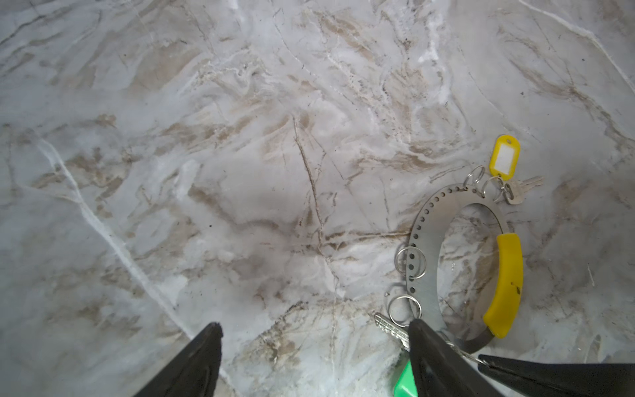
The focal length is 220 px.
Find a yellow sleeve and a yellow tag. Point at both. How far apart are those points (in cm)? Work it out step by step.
Yellow sleeve: pixel (508, 278), depth ≈ 18.0 cm
Yellow tag: pixel (504, 156), depth ≈ 21.9 cm
Offset in the image plane ≈ 10.6 cm
Depth offset = 21.9 - 18.0 = 3.9 cm
Total distance = √(offset in the image plane² + depth offset²) = √(10.6² + 3.9²) = 11.3 cm
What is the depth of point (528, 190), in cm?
21.6
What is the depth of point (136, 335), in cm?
14.3
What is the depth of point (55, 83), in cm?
16.6
